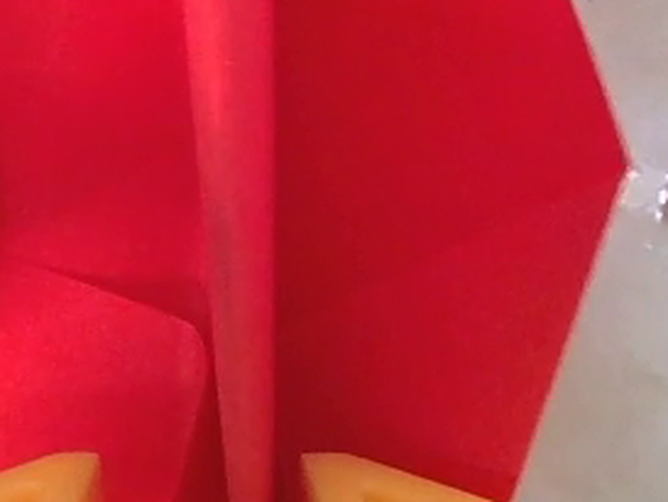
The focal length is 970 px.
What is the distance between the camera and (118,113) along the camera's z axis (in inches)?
4.38

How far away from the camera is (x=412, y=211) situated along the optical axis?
4.33 inches

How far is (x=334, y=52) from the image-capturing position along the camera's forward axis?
4.26 inches

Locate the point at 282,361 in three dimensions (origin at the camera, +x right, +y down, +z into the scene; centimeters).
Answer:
(-0.6, 1.2, 11.1)

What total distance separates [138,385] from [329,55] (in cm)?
4.5

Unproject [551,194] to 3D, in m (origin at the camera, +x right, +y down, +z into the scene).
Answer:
(0.024, -0.007, 0.112)

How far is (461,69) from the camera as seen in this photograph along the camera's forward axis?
10.9 cm

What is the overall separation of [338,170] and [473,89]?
0.057 ft

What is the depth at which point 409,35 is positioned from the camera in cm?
10.8

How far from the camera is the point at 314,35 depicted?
4.25 inches

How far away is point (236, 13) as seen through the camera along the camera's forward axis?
10.7cm

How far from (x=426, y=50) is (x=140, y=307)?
0.045m

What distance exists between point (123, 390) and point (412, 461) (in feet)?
0.113

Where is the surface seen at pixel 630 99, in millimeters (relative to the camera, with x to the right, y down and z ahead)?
(33, -17, 111)

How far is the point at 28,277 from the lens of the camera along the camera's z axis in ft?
0.376

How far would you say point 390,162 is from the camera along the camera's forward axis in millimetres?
109

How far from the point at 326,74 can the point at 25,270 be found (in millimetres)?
43

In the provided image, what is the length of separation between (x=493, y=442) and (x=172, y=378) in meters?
0.037
